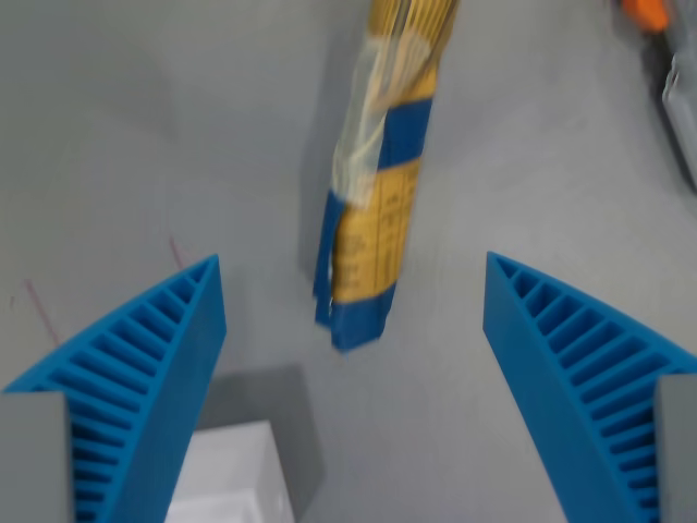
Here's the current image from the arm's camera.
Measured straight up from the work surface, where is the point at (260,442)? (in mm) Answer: 15
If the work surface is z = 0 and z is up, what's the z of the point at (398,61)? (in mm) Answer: 35
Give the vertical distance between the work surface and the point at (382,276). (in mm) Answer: 28
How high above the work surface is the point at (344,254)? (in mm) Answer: 35
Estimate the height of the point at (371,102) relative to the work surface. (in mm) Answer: 35
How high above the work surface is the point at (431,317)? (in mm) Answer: 0
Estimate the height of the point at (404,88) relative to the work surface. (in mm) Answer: 29
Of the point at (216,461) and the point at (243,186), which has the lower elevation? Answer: point at (243,186)
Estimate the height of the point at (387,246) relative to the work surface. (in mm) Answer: 26
